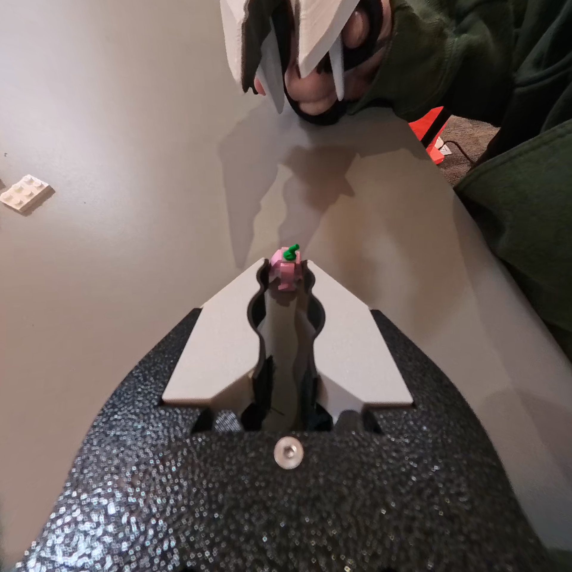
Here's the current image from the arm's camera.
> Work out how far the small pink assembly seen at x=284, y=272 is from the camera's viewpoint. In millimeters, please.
I'd estimate 137 millimeters.
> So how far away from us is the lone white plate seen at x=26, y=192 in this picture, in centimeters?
Roughly 15.3 centimeters from the viewpoint.
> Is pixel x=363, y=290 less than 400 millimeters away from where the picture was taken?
Yes
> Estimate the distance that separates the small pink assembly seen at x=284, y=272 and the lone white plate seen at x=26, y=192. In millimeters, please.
Around 173 millimeters.
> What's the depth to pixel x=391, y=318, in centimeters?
Looks like 15.9 centimeters.
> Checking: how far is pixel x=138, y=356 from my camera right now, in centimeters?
The camera is 13.2 centimeters from pixel x=138, y=356.
